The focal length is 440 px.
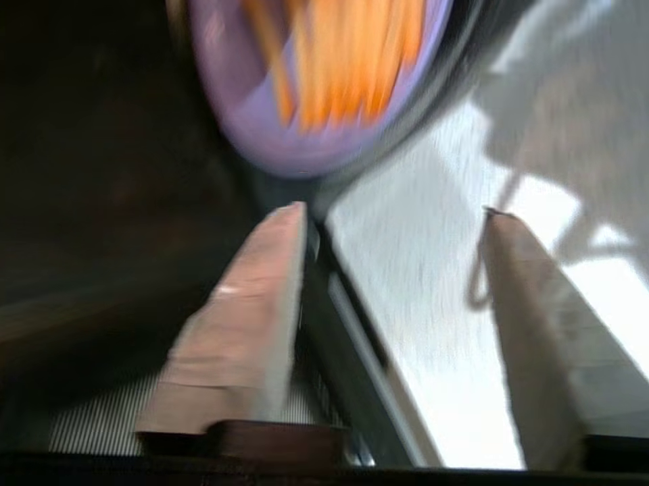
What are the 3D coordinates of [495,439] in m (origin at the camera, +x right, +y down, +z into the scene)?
(0.113, 0.130, 0.278)

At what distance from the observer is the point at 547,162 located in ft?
0.716

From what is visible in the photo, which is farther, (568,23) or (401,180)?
(401,180)

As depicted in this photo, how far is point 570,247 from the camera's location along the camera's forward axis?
0.219 metres

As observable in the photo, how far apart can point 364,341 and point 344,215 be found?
10.2cm

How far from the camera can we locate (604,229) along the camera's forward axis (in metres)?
0.205

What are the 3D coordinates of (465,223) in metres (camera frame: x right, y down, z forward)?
(0.086, -0.012, 0.260)

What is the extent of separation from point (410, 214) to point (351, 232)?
5.5 centimetres

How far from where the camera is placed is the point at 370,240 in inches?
12.44

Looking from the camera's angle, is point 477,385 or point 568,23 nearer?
point 568,23

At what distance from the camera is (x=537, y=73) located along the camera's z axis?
21.2 centimetres

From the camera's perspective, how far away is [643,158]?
0.188 m

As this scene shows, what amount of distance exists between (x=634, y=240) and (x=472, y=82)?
0.385 feet

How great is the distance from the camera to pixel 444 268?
277mm

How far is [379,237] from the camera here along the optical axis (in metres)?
0.310

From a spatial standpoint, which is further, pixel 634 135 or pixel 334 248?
pixel 334 248

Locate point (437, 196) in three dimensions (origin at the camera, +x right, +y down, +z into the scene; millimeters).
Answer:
(71, -29, 269)

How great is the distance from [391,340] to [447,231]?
10.1cm

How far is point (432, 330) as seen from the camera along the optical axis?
0.295m

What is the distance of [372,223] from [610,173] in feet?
0.503

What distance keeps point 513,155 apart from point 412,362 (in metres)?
0.165
